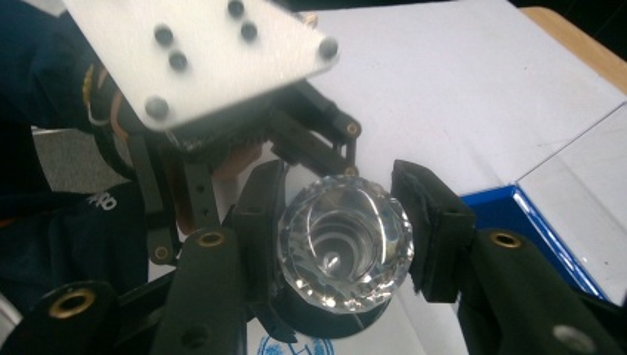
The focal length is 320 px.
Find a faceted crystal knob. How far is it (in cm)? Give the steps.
Position in the image: (326, 275)
Edges: (297, 196), (392, 291)
Apparent size = sqrt((392 - 297)^2 + (291 - 196)^2) = 134 px
Actual size: about 3.3 cm
Distance = focal length * actual size / apparent size = 320 * 3.3 / 134 = 7.9 cm
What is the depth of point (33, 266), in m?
0.23
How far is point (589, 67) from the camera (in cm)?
38.4
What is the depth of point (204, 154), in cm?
13.7
